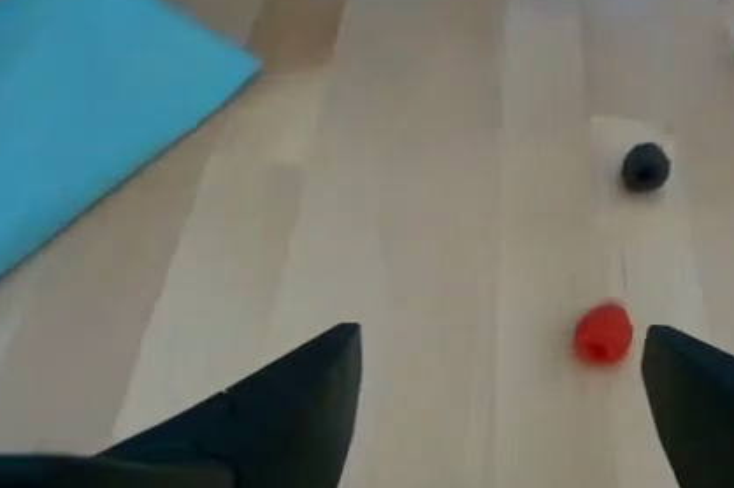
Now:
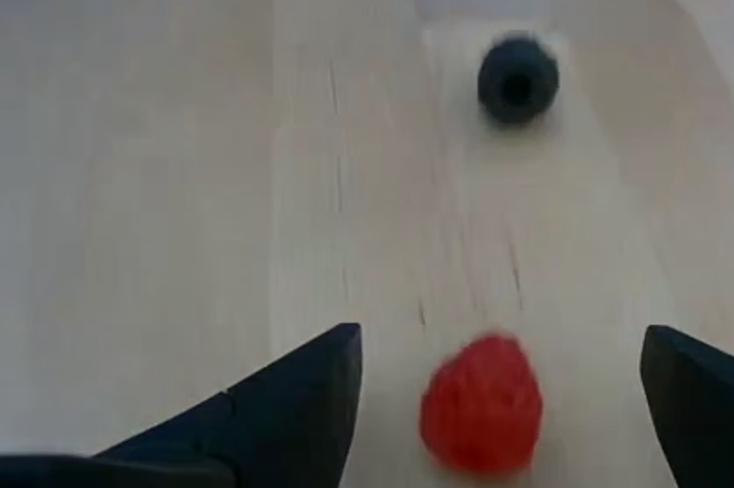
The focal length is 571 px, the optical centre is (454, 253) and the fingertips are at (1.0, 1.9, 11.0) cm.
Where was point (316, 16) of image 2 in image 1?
[527, 97]
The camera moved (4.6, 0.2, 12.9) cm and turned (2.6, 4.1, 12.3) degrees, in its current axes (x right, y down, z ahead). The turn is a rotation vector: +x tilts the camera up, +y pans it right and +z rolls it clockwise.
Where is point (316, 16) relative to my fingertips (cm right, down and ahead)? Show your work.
Same point in image 1: (527, 97)
Lens distortion: small
With the camera's turn undone = (527, 97) rotated by (-2.6, -4.1, -12.3) degrees = (454, 118)
Parallax in x = 454 - 316 = 138 px
Pixels from centre = 454 - 454 = 0 px
Depth = (focal length * move right - pixels from centre * move ahead) / parallax = (571 * 4.6 - 0 * 12.9) / 138 = (2626.6 - 0) / 138 = 2626.6 / 138 = 19.0 cm
Right of the camera = (x - centre x) * depth / focal length = (316 - 454) * 19.0 / 571 = -4.6 cm
Down from the camera = (y - centre y) * depth / focal length = (16 - 253) * 19.0 / 571 = -7.9 cm
Offset = (right, down, depth) - fingertips = (-4.6, -7.9, 19.0) - (1.0, 1.9, 11.0) = (-5.6, -9.8, 8.0) cm
Between the fingers? no
